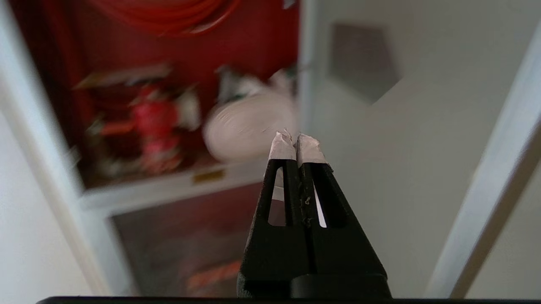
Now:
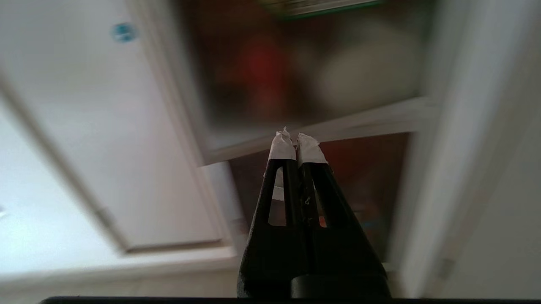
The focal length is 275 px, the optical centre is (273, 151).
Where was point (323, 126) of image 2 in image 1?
[215, 175]
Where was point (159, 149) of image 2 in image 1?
[16, 217]
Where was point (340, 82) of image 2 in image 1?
[227, 134]
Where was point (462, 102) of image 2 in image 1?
[326, 147]
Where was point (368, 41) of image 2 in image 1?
[248, 98]
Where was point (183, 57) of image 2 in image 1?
[52, 112]
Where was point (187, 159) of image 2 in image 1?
[57, 225]
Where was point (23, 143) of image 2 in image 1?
out of view
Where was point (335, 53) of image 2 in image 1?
[220, 108]
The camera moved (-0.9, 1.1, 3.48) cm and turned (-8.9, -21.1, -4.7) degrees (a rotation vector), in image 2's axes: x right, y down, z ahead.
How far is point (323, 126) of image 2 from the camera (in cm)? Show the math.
Same point in image 1: (215, 175)
Lens distortion: small
With the camera's turn undone = (215, 175) rotated by (8.9, 21.1, 4.7) degrees = (318, 131)
Shift in x = 318 - 323 = -5 px, too small to triangulate
Depth by eye ~ 74.8 cm
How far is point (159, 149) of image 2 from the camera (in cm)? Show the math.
Same point in image 1: (16, 217)
Lens distortion: small
With the camera's turn undone = (16, 217) rotated by (8.9, 21.1, 4.7) degrees = (163, 151)
Shift in x = 163 - 159 = 4 px, too small to triangulate
Depth by eye ~ 105.6 cm
